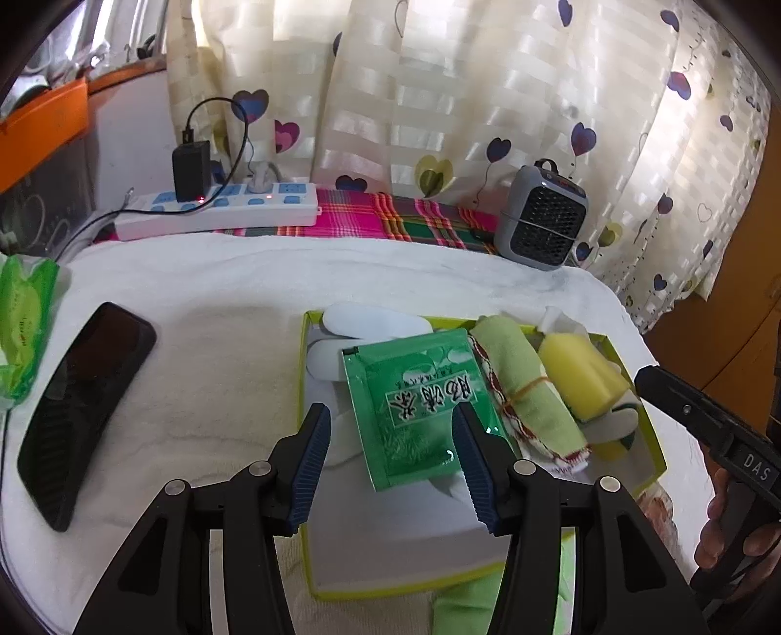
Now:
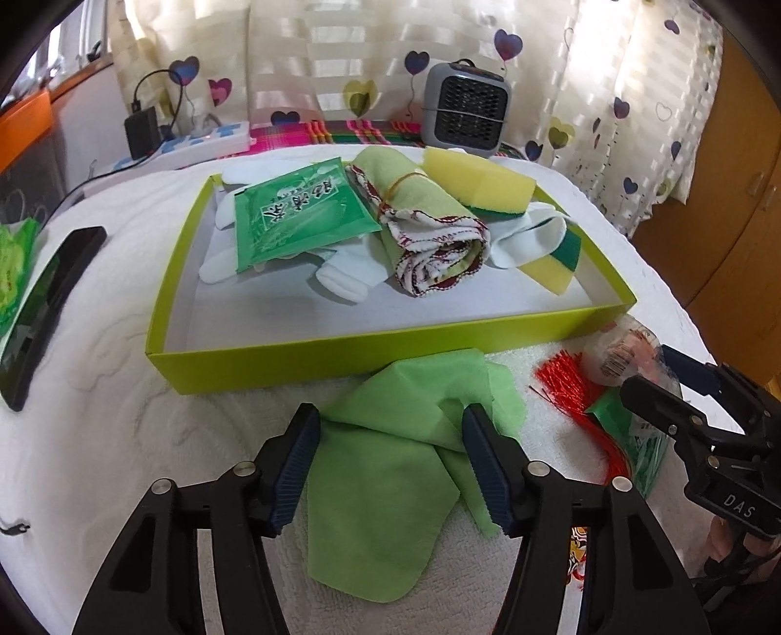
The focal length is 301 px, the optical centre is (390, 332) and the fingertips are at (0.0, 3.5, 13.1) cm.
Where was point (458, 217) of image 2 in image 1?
[579, 452]
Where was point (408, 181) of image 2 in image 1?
[537, 392]
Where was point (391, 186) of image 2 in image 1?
[519, 390]
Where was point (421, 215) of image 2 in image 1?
[557, 458]
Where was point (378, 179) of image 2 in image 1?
[504, 372]
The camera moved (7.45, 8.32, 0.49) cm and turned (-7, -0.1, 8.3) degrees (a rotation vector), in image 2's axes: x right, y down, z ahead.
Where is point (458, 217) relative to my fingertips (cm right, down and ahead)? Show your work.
Same point in image 1: (579, 452)
Lens distortion: too large to triangulate
Estimated depth ≈ 12.4 cm
Right of the camera ≈ 3.0 cm
Down from the camera ≈ -5.1 cm
From the fingertips = (right, down, depth) − fingertips = (3.0, -5.1, 12.4) − (0.0, 3.5, 13.1) = (3.0, -8.6, -0.7) cm
Is that point where the fingertips would close? no
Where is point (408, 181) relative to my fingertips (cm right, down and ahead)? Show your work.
Same point in image 1: (537, 392)
Lens distortion: too large to triangulate
Estimated depth ≈ 14.5 cm
Right of the camera ≈ 1.0 cm
Down from the camera ≈ -8.0 cm
From the fingertips = (right, down, depth) − fingertips = (1.0, -8.0, 14.5) − (0.0, 3.5, 13.1) = (1.0, -11.5, 1.4) cm
Is that point where the fingertips would close? no
